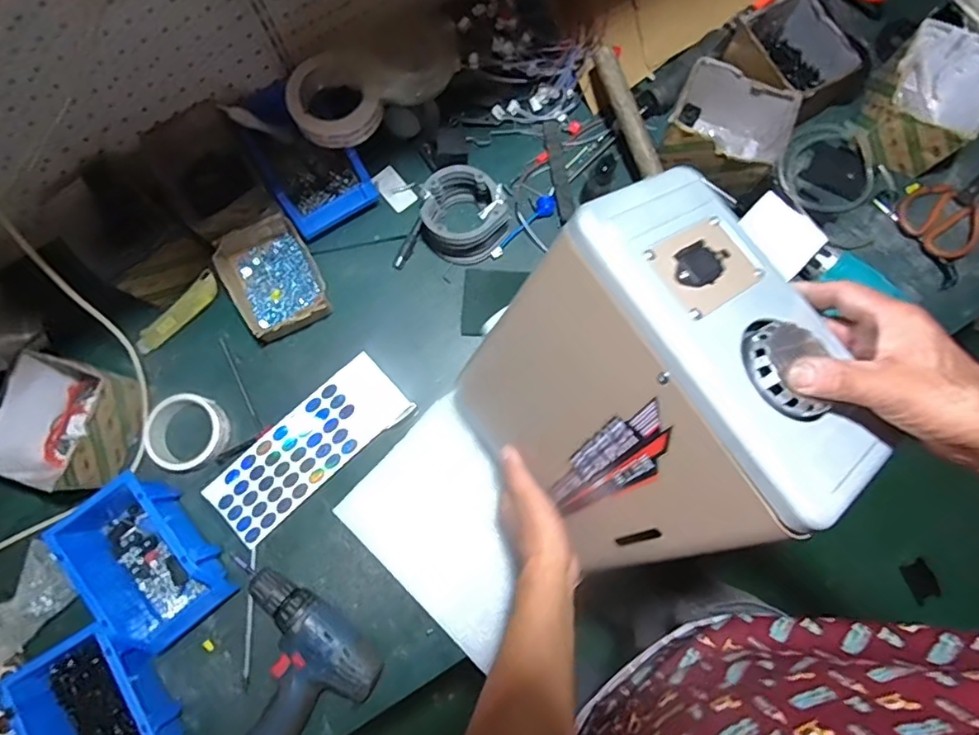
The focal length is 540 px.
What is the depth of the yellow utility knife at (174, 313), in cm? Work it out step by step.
Opposite edges: (139, 352), (216, 279)
True size across the line of sight ~ 13.8 cm
Apparent size = sqrt((216 - 139)**2 + (352 - 279)**2) = 106 px
Depth = focal length * true size / apparent size = 540 * 13.8 / 106 = 70.3 cm
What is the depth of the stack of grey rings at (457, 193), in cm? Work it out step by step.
Opposite edges: (464, 164), (464, 265)
True size across the line of sight ~ 13.1 cm
Apparent size = 265 - 164 = 101 px
Depth = focal length * true size / apparent size = 540 * 13.1 / 101 = 70.0 cm
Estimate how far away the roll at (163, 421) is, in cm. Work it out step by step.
Opposite edges: (143, 432), (230, 432)
True size across the line of sight ~ 10.8 cm
Apparent size = 230 - 143 = 87 px
Depth = focal length * true size / apparent size = 540 * 10.8 / 87 = 67.0 cm
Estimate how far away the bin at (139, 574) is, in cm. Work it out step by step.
Opposite edges: (91, 496), (191, 630)
True size across the line of sight ~ 19.5 cm
Apparent size = sqrt((191 - 91)**2 + (630 - 496)**2) = 167 px
Depth = focal length * true size / apparent size = 540 * 19.5 / 167 = 63.1 cm
